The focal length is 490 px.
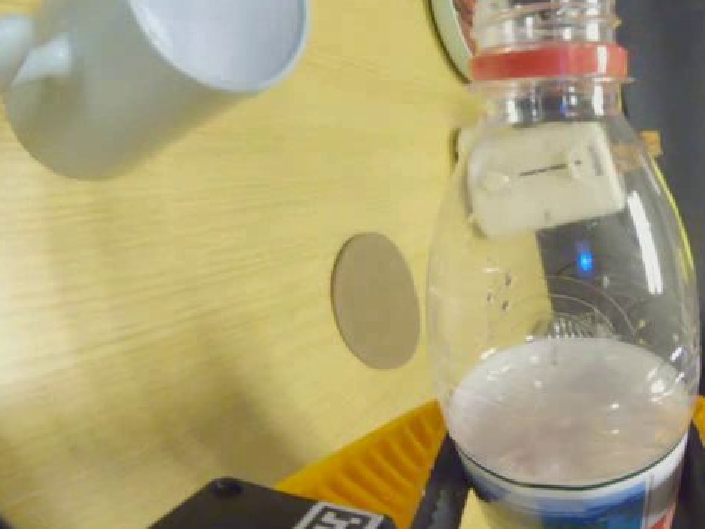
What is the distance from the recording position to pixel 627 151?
80 millimetres

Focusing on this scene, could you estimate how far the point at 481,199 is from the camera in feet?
0.294

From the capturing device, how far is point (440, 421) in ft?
0.439

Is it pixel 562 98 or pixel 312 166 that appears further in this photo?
pixel 312 166

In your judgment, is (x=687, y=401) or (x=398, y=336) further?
(x=398, y=336)

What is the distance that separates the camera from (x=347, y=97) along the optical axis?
358mm

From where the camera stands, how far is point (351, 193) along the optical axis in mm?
345

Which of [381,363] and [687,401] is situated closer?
[687,401]

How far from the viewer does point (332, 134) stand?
338 mm

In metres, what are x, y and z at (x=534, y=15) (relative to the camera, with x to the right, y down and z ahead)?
(0.030, -0.054, 0.077)

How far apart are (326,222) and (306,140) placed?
61 mm

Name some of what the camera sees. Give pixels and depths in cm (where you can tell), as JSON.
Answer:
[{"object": "cup", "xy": [158, 29]}, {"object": "coaster", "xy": [375, 302], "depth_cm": 34.1}, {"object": "bottle", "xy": [568, 309], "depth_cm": 8.3}]

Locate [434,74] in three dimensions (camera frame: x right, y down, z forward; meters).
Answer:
(0.074, -0.224, 0.476)

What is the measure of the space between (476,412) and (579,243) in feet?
0.155

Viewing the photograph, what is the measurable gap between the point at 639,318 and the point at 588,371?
15mm

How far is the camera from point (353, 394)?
301mm

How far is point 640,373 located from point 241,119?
25.9 centimetres

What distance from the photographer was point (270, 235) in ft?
0.923
